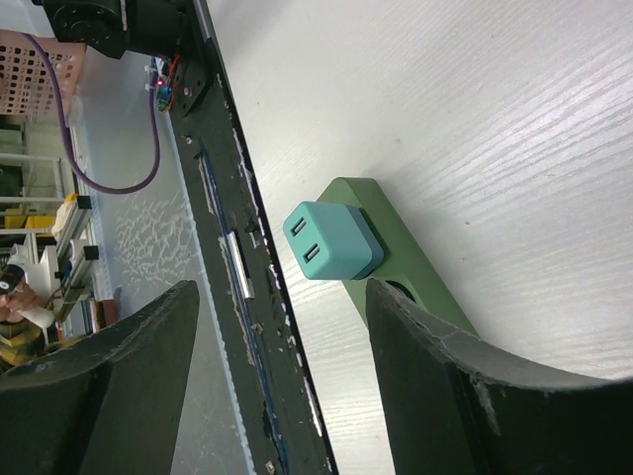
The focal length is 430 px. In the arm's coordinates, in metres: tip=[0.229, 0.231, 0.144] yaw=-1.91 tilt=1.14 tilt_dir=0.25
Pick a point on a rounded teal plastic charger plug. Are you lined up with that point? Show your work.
Rounded teal plastic charger plug: at (334, 244)
Where the gripper would land if lowered vertically: (473, 264)
Offset right in the image ≈ -0.040 m
Offset up in the image ≈ 0.011 m
Image right, in the arm's axes = (cos(yaw), sin(yaw)) = (cos(-1.91), sin(-1.91)) = (-0.333, -0.943)
Image up, in the arm's axes = (-sin(yaw), cos(yaw)) = (0.943, -0.333)
Move = offset right * image right + offset up * image up = -0.040 * (-0.333, -0.943) + 0.011 * (0.943, -0.333) = (0.024, 0.034) m
Target = tip + move = (0.229, 0.231) + (0.024, 0.034) = (0.253, 0.265) m
Length of the move = sqrt(0.024^2 + 0.034^2) = 0.042 m
Lined up (within 0.02 m)? 0.042 >= 0.02, so no
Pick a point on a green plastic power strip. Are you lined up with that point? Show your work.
Green plastic power strip: at (407, 271)
Where the gripper would land if lowered vertically: (473, 264)
Offset right in the image ≈ -0.026 m
Offset up in the image ≈ -0.004 m
Image right, in the arm's axes = (cos(yaw), sin(yaw)) = (cos(-1.91), sin(-1.91)) = (-0.333, -0.943)
Image up, in the arm's axes = (-sin(yaw), cos(yaw)) = (0.943, -0.333)
Move = offset right * image right + offset up * image up = -0.026 * (-0.333, -0.943) + (-0.004) * (0.943, -0.333) = (0.005, 0.026) m
Target = tip + move = (0.229, 0.231) + (0.005, 0.026) = (0.234, 0.257) m
Length of the move = sqrt(0.005^2 + 0.026^2) = 0.026 m
Lined up (within 0.02 m)? 0.026 >= 0.02, so no
